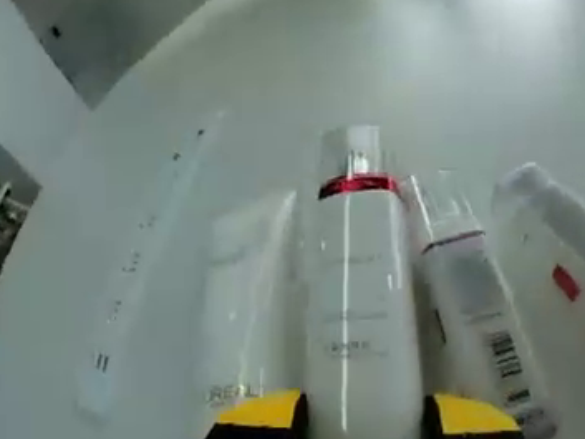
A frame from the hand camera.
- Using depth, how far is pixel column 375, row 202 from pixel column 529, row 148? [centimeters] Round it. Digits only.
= 11
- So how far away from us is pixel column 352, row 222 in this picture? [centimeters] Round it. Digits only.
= 12
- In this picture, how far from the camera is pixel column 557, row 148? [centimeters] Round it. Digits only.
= 15
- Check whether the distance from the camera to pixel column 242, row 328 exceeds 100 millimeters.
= Yes
